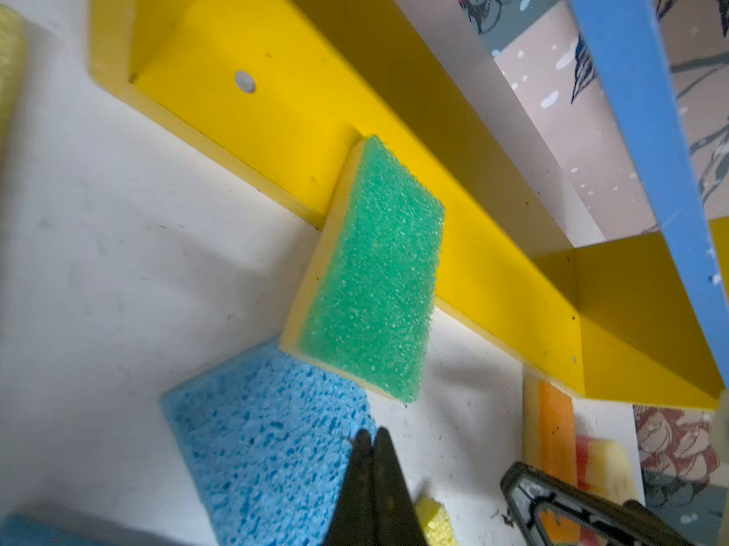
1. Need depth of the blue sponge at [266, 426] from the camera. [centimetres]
Estimated at 12.4 centimetres.
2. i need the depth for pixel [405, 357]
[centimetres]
Somewhere near 15.4 centimetres.
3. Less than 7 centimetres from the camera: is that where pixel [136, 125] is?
no
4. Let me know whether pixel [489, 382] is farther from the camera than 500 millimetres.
no
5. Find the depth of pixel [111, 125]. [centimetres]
It's 11.8 centimetres away.
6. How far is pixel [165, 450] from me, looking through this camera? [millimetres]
That's 114 millimetres.
